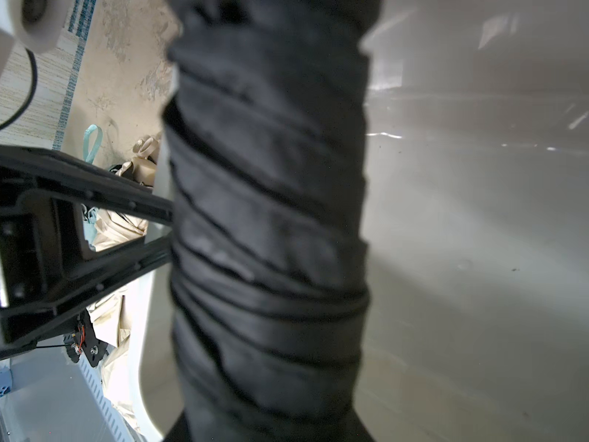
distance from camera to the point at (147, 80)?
36.0cm
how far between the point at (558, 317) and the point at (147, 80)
50.3cm
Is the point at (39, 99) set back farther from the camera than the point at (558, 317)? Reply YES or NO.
YES
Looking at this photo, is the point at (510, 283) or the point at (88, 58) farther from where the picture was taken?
the point at (88, 58)
